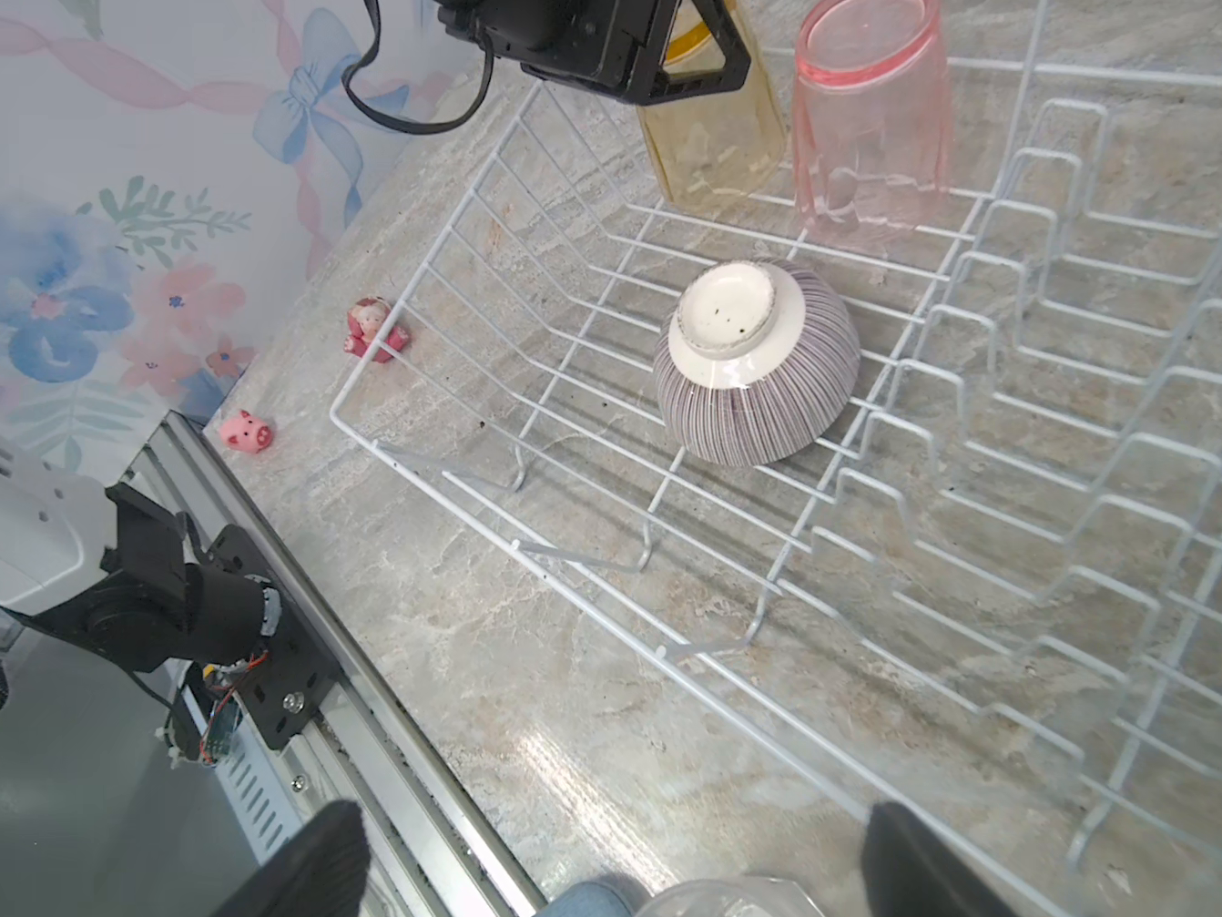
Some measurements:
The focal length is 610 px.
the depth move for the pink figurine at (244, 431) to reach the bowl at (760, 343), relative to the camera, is closer
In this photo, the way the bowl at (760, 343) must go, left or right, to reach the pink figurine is left.
